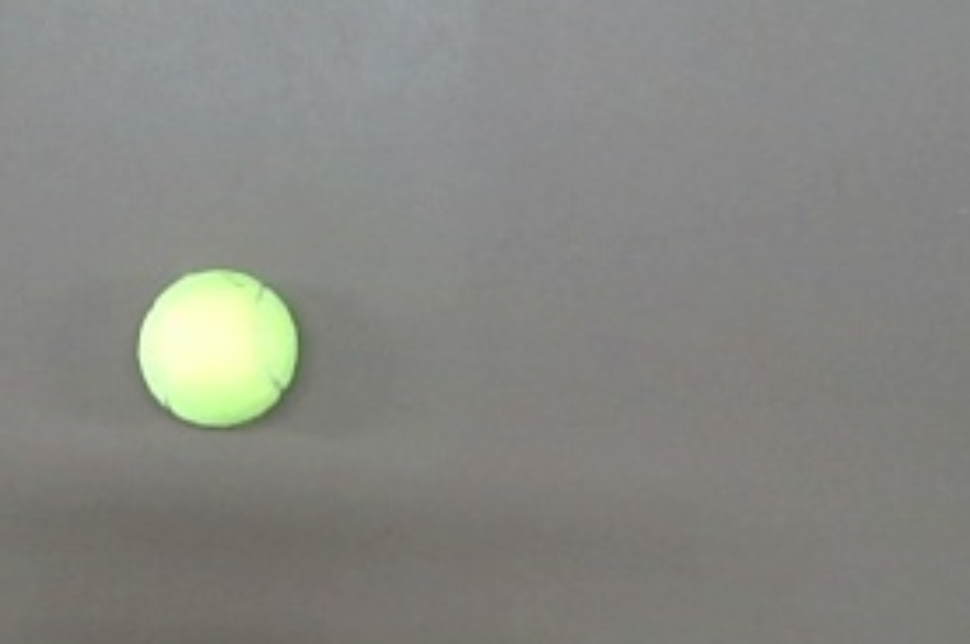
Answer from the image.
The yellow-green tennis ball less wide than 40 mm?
no
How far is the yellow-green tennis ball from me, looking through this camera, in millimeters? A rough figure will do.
555
